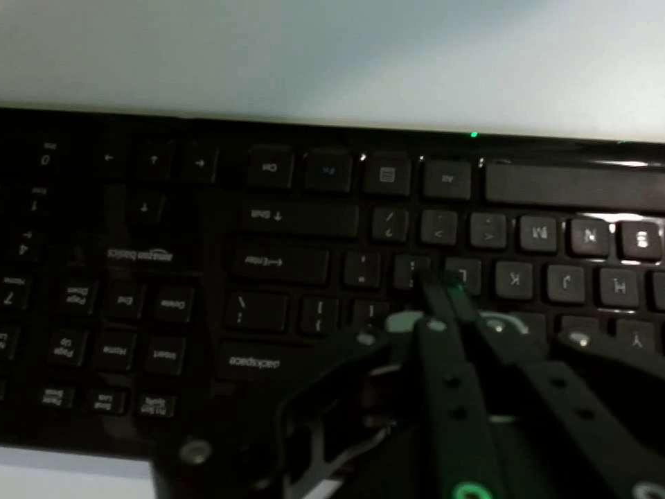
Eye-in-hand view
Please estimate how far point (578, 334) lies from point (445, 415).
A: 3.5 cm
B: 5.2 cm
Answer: B
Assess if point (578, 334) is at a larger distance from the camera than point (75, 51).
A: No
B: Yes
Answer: A
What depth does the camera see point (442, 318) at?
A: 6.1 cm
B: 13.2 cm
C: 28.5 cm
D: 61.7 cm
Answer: B
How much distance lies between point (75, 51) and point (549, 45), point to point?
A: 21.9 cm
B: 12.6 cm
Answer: A
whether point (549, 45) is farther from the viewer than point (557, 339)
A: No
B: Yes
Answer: B
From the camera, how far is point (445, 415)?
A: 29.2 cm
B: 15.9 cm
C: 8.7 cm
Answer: C
